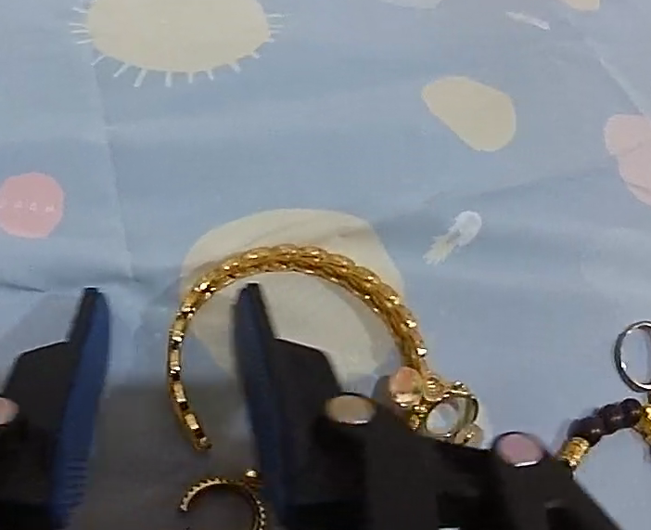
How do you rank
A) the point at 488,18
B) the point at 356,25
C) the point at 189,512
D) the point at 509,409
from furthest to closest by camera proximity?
the point at 488,18
the point at 356,25
the point at 509,409
the point at 189,512

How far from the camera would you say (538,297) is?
15.1cm

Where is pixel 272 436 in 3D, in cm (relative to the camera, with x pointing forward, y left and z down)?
(8.7, 0.7, 2.7)

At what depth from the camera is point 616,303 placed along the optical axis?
157 mm

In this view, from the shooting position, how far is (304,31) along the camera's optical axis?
0.593ft

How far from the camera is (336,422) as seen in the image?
0.086 metres

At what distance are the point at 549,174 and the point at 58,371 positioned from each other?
153 mm

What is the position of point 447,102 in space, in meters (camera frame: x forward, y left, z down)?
(0.179, -0.042, -0.051)

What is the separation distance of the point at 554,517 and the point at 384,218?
95mm

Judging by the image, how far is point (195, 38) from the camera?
16.8 centimetres

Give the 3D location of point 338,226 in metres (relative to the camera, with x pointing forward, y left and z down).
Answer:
(0.147, -0.003, -0.010)

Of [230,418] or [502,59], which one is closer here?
[230,418]

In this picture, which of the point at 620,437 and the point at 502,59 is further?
the point at 502,59

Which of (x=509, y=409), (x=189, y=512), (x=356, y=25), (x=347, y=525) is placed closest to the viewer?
(x=347, y=525)

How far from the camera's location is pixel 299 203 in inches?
5.80

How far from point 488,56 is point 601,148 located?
0.055 metres

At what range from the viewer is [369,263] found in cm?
14.4

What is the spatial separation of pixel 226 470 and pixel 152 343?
1.29 inches

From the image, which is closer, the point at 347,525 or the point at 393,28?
the point at 347,525

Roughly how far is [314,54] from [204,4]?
43mm

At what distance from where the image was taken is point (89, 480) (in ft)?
0.344

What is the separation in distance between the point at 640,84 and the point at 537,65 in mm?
60

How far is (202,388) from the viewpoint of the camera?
120mm
